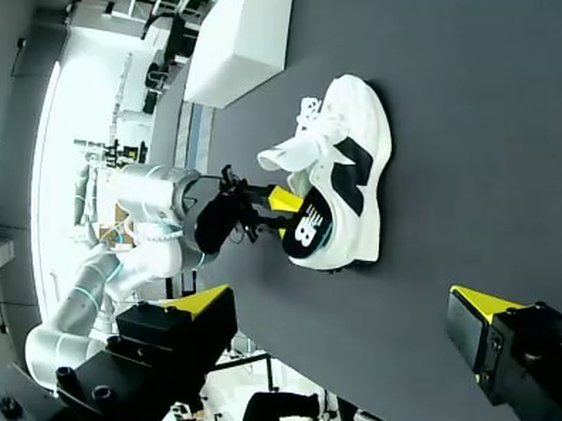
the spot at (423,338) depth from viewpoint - 34.3 cm
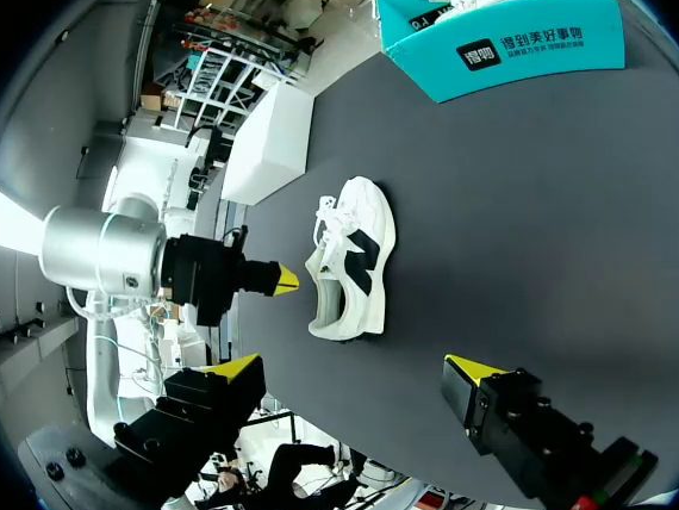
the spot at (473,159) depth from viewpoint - 32.3 cm
